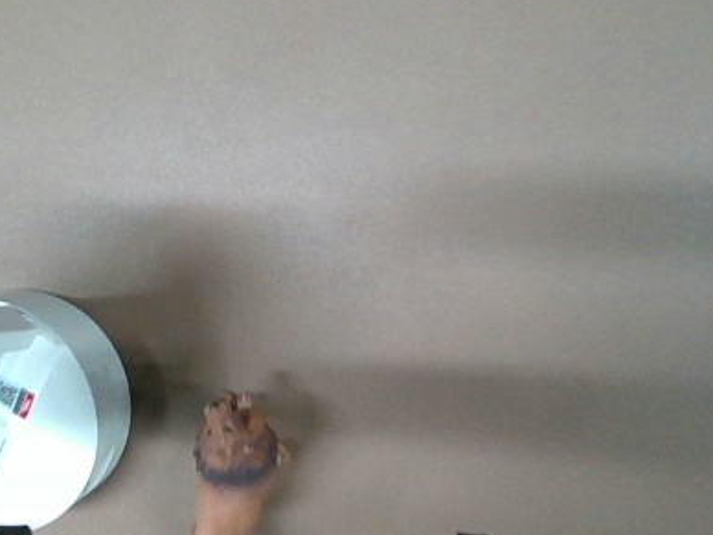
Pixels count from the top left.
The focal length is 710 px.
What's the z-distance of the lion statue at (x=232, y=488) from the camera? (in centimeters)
27.8 cm.
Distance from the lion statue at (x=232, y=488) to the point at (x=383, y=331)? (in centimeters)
10.1 cm.
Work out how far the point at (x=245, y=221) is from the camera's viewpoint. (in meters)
0.337 m.
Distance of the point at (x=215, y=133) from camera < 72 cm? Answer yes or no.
Yes.
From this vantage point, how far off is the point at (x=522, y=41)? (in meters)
0.317 m.
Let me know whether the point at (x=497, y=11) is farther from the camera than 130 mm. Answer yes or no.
Yes.
